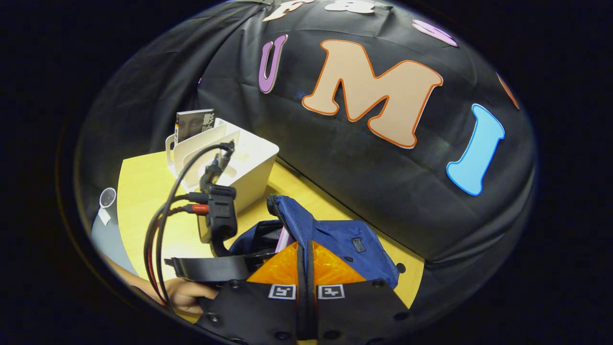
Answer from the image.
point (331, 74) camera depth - 13.8in
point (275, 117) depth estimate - 22.6in
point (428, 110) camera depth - 10.4in
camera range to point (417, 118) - 11.5in
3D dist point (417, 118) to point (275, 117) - 20.3in
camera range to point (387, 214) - 19.0in
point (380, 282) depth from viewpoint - 2.5in
